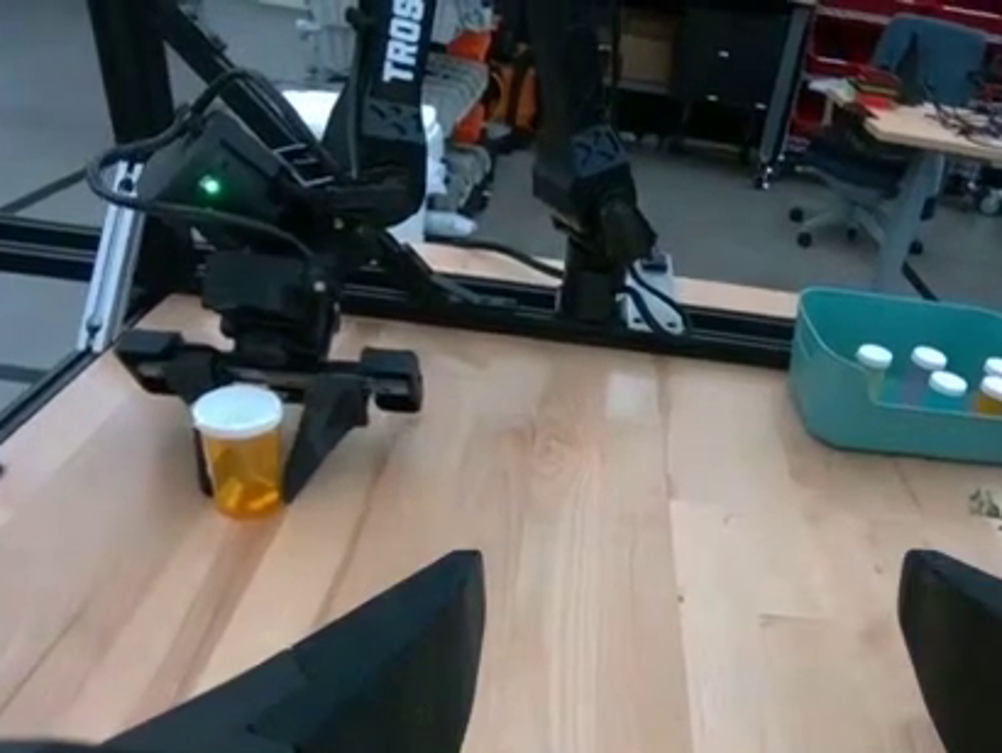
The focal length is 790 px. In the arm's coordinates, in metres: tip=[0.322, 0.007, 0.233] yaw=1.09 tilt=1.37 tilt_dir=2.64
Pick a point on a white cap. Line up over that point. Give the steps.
White cap: pixel (238, 411)
Going straight down, the gripper lands: below the picture
Gap right in the picture ~ -0.198 m
Gap up in the picture ~ 0.296 m
Picture right, in the arm's axes = (cos(yaw), sin(yaw)) = (cos(1.09), sin(1.09)) = (0.462, 0.887)
Picture up, in the arm's axes = (-sin(yaw), cos(yaw)) = (-0.887, 0.462)
Move = gap right * picture right + gap up * picture up = -0.198 * (0.462, 0.887) + 0.296 * (-0.887, 0.462) = (-0.354, -0.039) m
New position = tip + move = (0.322, 0.007) + (-0.354, -0.039) = (-0.032, -0.032) m
Length of the move = sqrt((-0.354)**2 + (-0.039)**2) = 0.356 m
Lined up to begin with (within 0.02 m)? 0.356 >= 0.02, so no
